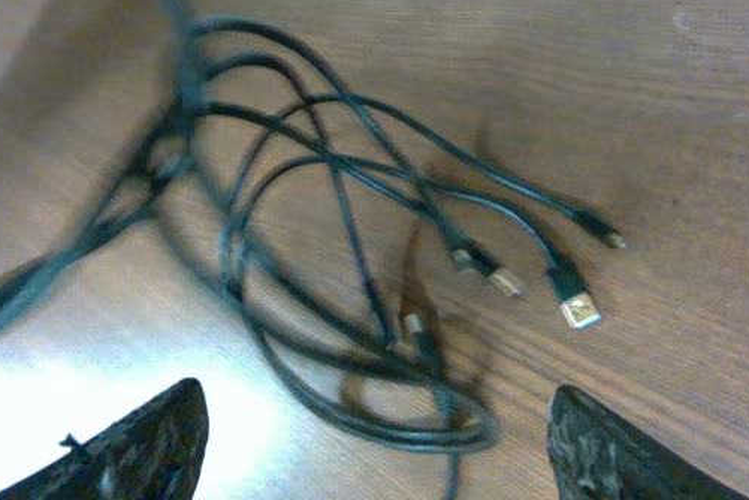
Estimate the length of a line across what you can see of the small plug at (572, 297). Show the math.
Actual span ~ 3.3 cm
Edge pixels: (556, 265), (587, 325)
Span in pixels = sqrt((587 - 556)**2 + (325 - 265)**2) = 68 px
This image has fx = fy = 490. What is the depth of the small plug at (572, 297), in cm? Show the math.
Depth = focal length * actual span / span in pixels = 490 * 3.3 / 68 = 23.8 cm
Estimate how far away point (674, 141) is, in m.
0.247
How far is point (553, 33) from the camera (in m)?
0.304
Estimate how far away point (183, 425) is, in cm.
8.4
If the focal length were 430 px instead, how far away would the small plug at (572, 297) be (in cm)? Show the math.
Depth = focal length * actual span / span in pixels = 430 * 3.3 / 68 = 20.9 cm
